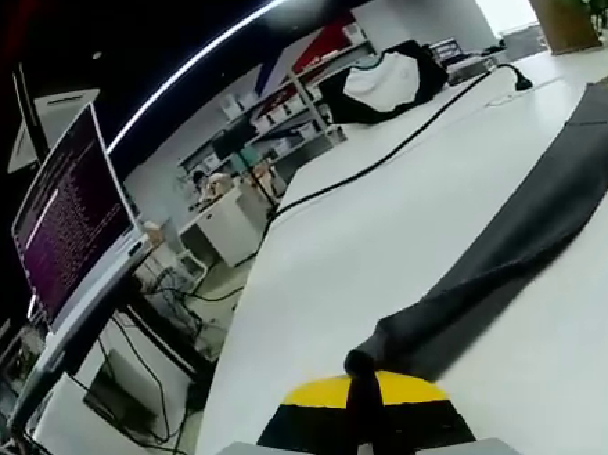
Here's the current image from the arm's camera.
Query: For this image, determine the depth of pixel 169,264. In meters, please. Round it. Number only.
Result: 1.96
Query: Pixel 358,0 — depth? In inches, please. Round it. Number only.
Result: 156
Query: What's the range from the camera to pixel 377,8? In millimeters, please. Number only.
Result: 3970
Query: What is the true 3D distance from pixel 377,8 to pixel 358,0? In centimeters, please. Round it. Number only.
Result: 38
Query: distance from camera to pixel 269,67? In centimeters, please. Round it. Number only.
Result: 475
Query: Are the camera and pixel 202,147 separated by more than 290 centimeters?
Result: Yes.
